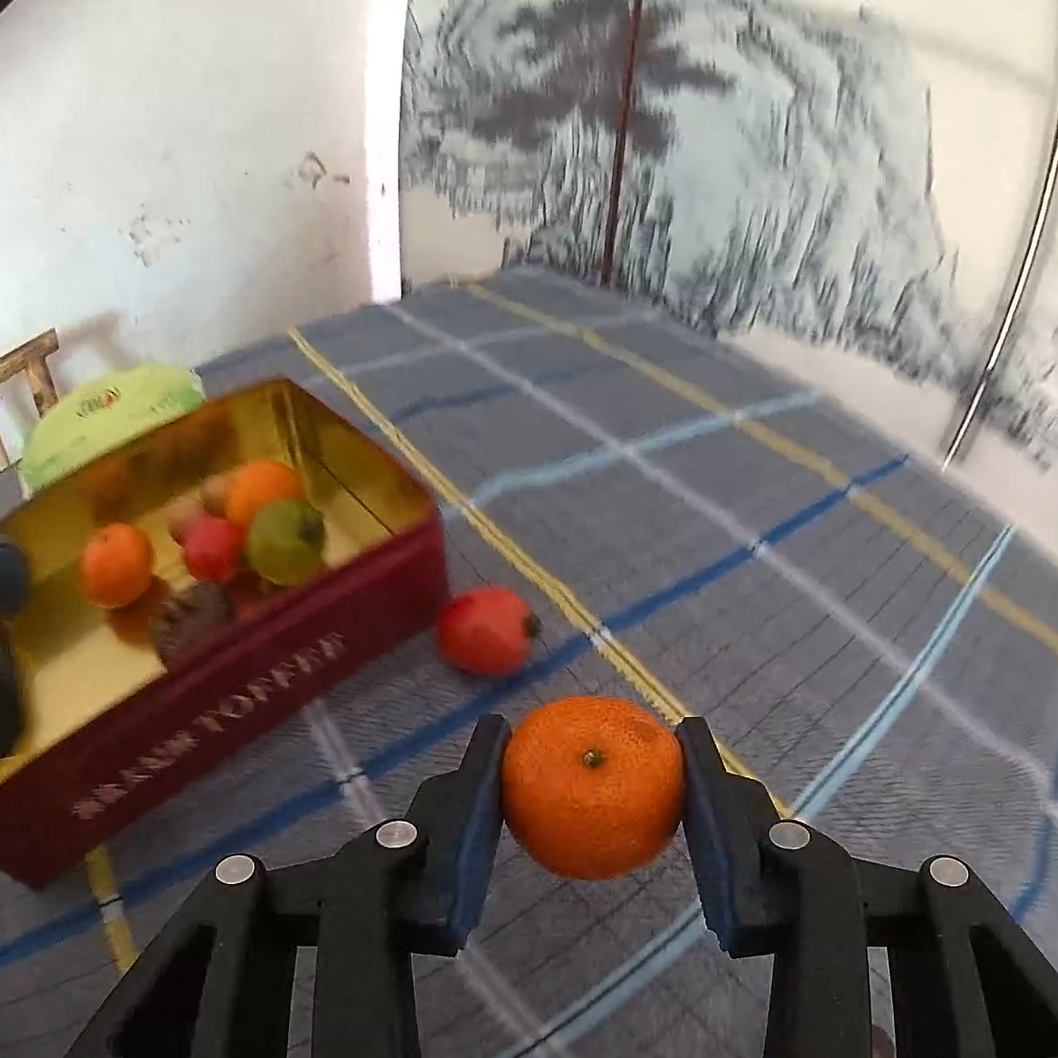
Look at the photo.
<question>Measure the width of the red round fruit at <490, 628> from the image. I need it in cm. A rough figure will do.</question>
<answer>It measures about 3 centimeters.</answer>
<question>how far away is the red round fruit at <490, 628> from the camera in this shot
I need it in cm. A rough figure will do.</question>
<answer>Roughly 19 centimeters from the viewpoint.</answer>
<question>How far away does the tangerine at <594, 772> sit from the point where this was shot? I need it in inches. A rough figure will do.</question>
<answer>Around 4 inches.</answer>
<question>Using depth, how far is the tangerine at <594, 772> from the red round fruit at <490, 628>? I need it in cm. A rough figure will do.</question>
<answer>Around 10 centimeters, point to point.</answer>
